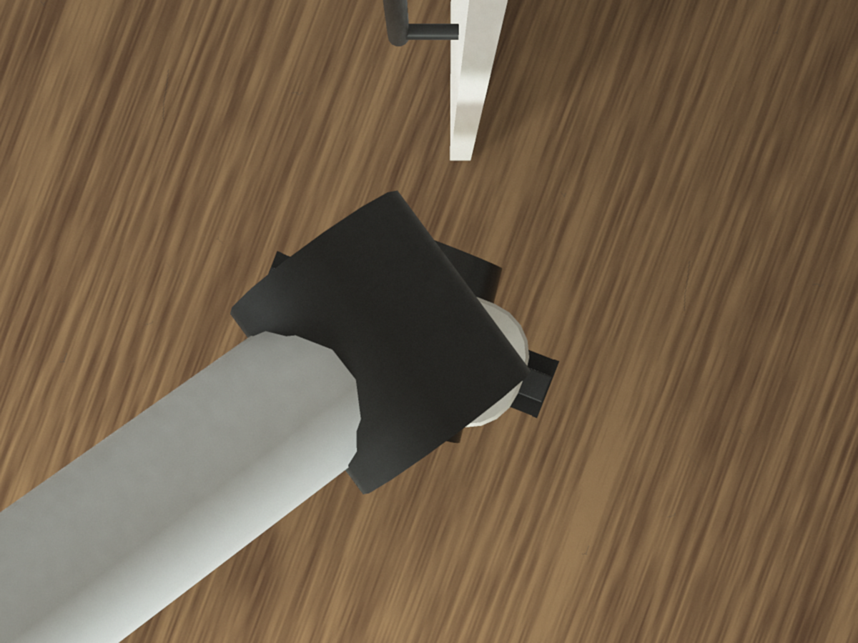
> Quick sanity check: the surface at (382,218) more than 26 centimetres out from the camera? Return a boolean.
True
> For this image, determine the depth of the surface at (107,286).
100.5 centimetres
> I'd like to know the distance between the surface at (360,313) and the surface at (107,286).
60.3 centimetres
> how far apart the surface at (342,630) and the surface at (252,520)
59.0 centimetres
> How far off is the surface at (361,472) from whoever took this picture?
45.2 centimetres
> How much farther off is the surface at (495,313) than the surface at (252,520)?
15.3 centimetres
